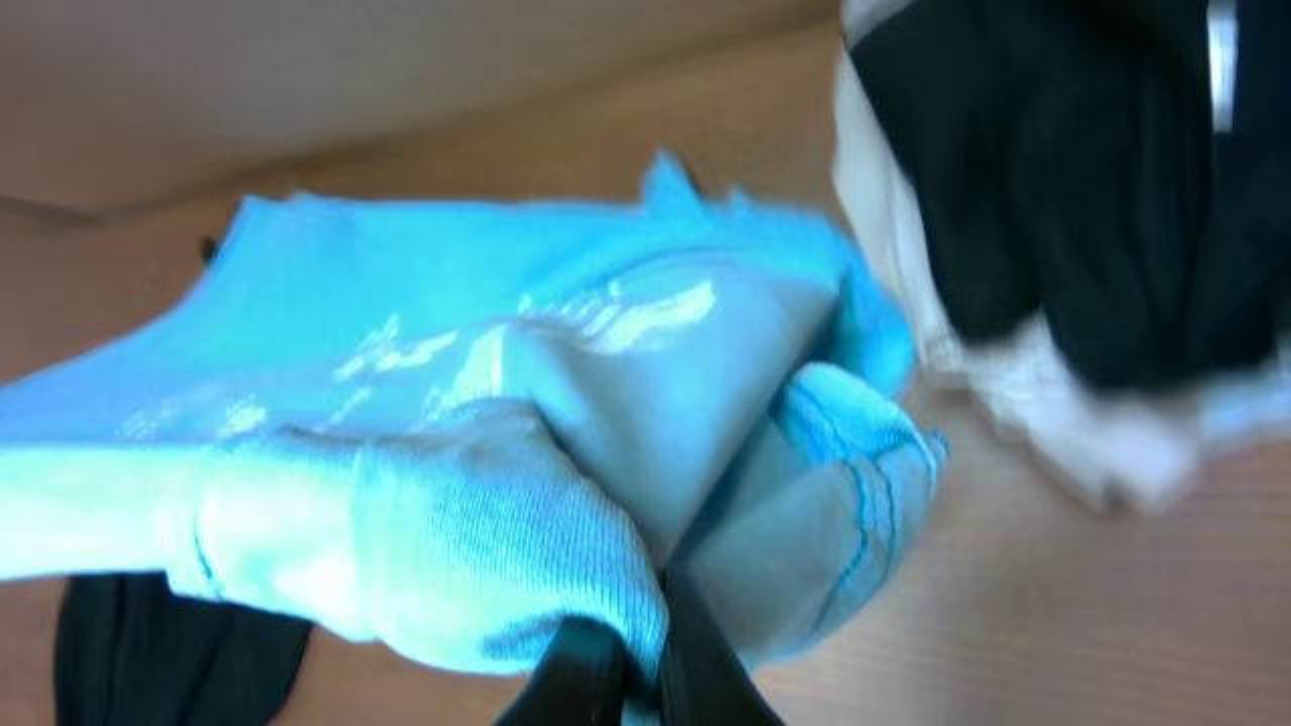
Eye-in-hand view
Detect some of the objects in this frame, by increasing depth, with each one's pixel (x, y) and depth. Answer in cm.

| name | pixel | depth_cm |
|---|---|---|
| black cloth | [1068, 160] | 24.0 |
| white cloth | [1144, 452] | 26.1 |
| black cloth | [130, 652] | 64.2 |

